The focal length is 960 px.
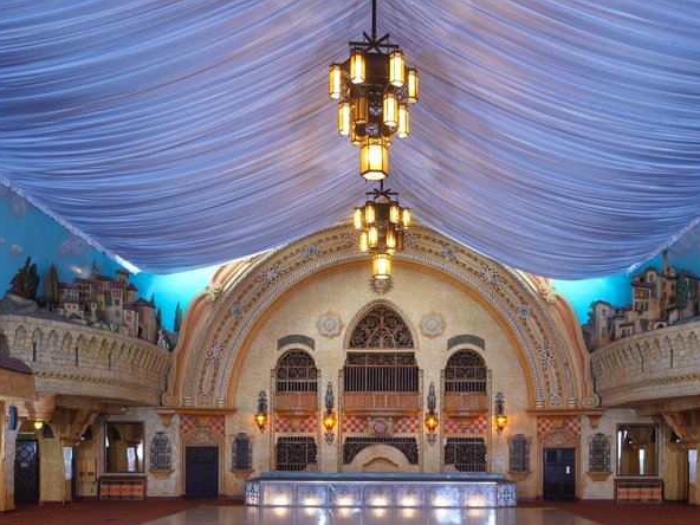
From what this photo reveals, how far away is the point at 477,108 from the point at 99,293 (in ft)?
39.5

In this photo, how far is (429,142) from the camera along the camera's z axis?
14948 millimetres

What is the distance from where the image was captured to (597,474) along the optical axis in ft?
81.2

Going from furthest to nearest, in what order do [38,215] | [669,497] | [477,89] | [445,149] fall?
[669,497] → [38,215] → [445,149] → [477,89]

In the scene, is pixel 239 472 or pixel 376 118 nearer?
pixel 376 118

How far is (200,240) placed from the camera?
17818 millimetres

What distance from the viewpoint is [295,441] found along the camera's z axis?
26018mm

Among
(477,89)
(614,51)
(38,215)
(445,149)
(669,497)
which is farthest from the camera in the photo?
(669,497)

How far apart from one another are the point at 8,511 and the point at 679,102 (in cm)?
1583

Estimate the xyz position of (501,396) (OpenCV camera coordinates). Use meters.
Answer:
(4.08, 3.60, 25.72)

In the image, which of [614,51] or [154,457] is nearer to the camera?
[614,51]

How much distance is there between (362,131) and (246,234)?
811 centimetres

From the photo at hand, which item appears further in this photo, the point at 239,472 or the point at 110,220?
the point at 239,472

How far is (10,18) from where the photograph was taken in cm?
865

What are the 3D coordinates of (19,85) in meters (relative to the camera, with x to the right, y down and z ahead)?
(-3.44, -1.84, 10.19)

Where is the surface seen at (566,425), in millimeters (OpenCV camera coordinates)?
(5717, 4283, 25156)

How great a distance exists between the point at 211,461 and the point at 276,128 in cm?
1433

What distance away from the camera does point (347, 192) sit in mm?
19594

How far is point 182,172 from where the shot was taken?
1376 centimetres

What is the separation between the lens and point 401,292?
26.3m

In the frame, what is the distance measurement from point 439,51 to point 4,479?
44.2 ft

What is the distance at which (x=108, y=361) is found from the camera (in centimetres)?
2126

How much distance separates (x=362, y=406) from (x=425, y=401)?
169 centimetres
